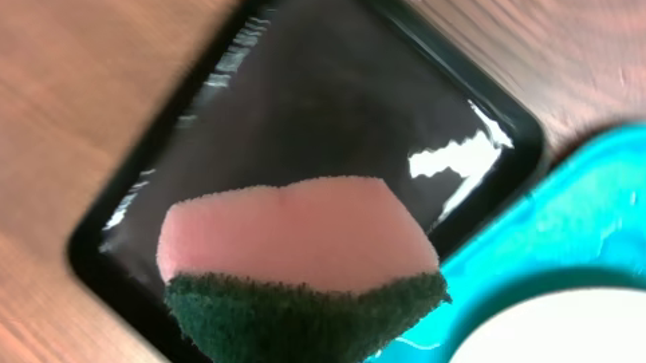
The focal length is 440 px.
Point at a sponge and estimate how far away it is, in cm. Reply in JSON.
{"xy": [298, 263], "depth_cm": 7.3}
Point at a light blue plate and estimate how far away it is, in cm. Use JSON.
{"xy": [607, 227], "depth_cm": 25.8}
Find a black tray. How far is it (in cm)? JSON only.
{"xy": [373, 102], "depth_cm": 27.1}
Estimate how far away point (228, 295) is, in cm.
6.7
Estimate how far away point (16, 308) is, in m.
0.37
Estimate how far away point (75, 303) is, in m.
0.36
